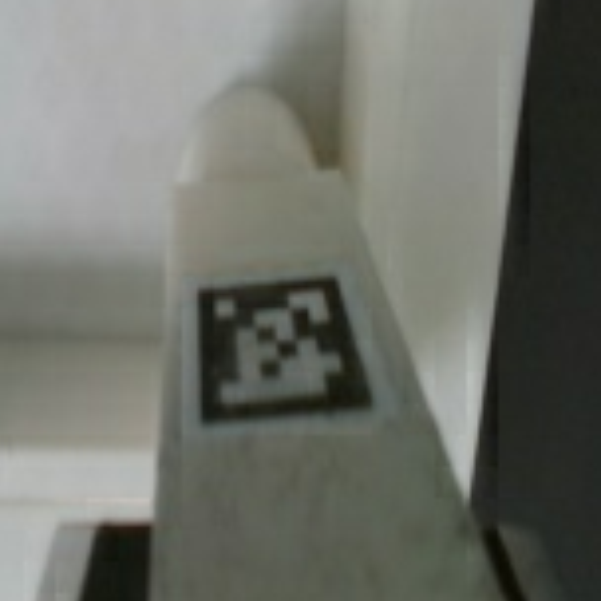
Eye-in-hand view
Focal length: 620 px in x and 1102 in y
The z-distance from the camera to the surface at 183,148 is 134 mm.
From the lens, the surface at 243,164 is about 127 mm away.
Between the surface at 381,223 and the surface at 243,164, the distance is 30 mm.
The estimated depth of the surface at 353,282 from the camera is 88 mm.
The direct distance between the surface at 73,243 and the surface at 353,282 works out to 76 mm.
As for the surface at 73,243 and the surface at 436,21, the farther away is the surface at 73,243.
